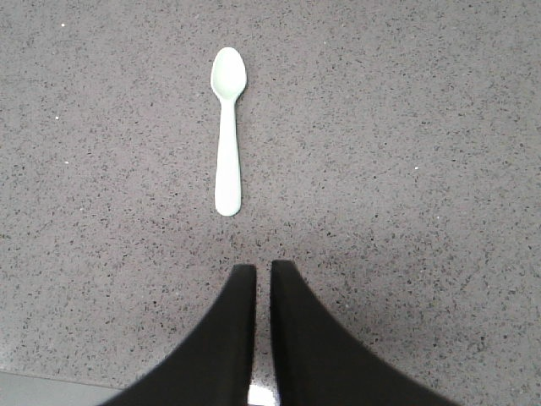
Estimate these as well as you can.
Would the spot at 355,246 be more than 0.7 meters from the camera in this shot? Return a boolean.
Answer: false
